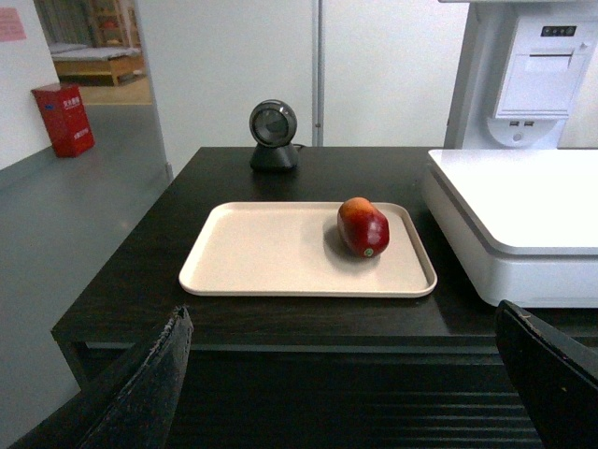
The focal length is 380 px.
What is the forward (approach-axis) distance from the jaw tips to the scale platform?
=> about 22 centimetres
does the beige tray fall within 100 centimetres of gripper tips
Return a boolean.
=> true
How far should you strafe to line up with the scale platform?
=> right: 19 centimetres
